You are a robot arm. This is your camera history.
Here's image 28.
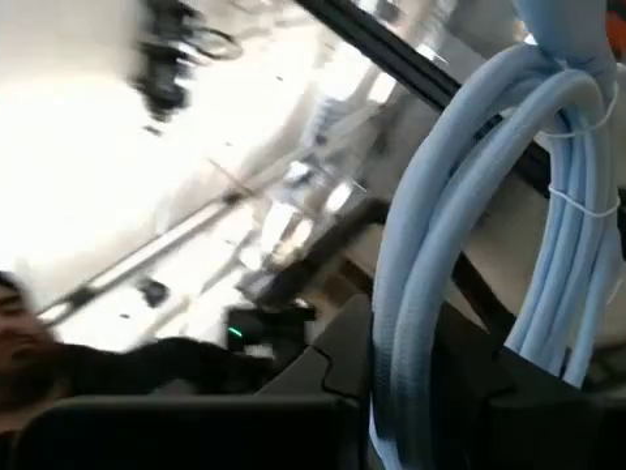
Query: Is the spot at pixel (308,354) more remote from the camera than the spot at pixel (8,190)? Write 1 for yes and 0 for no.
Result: 0
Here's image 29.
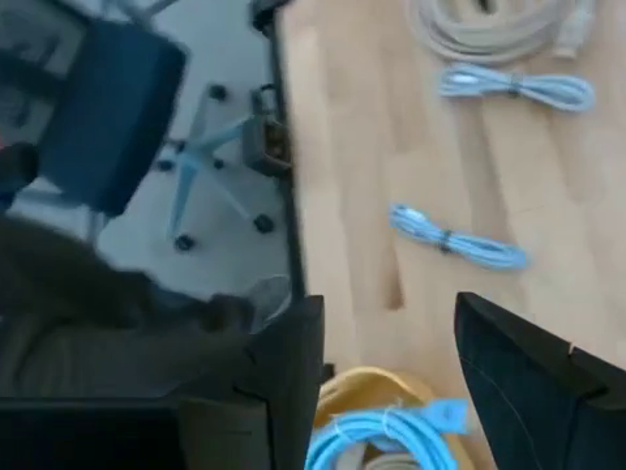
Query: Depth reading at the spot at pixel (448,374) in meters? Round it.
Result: Around 0.3 meters.
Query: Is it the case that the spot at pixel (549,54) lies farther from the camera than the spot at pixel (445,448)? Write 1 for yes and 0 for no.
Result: 1
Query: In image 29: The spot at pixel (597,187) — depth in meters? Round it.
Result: It's 0.3 meters away.
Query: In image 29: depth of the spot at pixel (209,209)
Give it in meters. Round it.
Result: 1.6 meters from the camera.
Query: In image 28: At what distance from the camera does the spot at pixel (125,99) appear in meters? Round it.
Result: Looks like 2.6 meters.
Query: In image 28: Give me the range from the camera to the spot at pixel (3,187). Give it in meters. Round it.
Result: Approximately 2.4 meters.
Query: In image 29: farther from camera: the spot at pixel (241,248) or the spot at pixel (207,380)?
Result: The spot at pixel (241,248) is further.
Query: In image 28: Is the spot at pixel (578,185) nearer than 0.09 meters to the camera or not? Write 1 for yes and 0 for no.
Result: 0
